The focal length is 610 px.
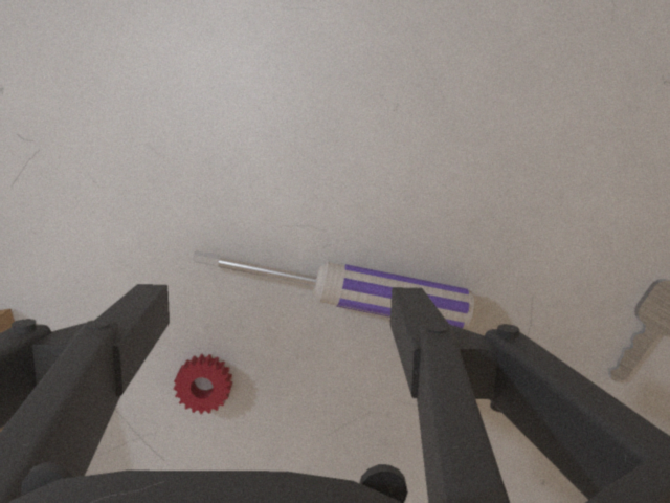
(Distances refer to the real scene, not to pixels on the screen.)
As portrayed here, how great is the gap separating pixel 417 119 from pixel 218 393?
0.446ft

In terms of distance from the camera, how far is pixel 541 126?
0.239m

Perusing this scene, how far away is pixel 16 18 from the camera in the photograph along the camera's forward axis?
225 mm

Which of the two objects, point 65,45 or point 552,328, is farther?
point 552,328

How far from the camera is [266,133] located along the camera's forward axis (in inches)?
9.32

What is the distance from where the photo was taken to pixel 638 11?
231mm

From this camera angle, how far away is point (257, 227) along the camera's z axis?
245 millimetres

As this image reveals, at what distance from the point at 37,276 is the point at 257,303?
8.9cm

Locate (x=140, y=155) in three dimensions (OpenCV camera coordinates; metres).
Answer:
(-0.076, -0.037, 0.237)

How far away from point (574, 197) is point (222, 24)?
0.503ft

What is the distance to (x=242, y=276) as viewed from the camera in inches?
9.79

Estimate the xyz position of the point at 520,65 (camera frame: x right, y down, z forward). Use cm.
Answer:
(7.1, -7.1, 23.4)

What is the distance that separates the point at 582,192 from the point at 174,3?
174 mm

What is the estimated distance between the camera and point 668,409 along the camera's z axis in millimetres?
267

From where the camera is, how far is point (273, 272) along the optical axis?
0.779ft
